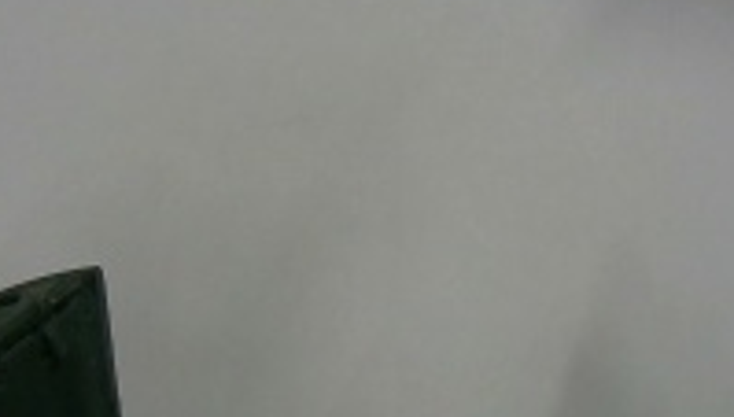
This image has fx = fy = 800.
* **the point at x=46, y=215 distance from lens (mm):** 165
* **depth at the point at x=175, y=83 (mm):** 189
* **the point at x=197, y=145 z distance from camera (mm):** 179
